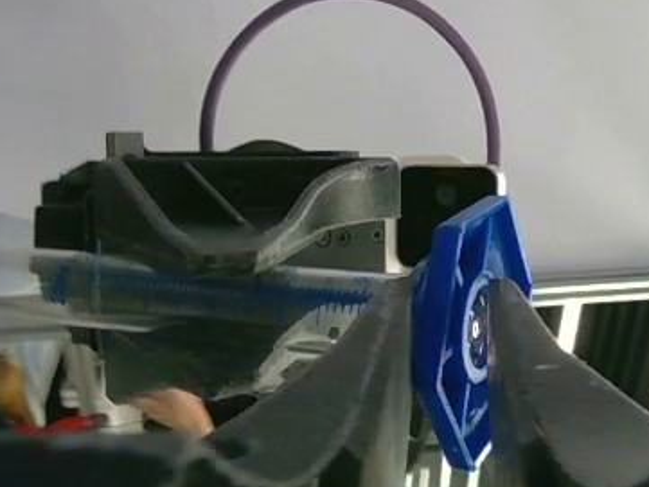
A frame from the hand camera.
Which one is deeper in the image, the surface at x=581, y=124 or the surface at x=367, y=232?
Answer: the surface at x=581, y=124
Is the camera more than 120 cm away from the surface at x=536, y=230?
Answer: no
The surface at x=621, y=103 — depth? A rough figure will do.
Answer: 81 cm
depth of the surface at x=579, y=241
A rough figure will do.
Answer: 90 cm
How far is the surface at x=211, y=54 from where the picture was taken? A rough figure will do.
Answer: 77 cm
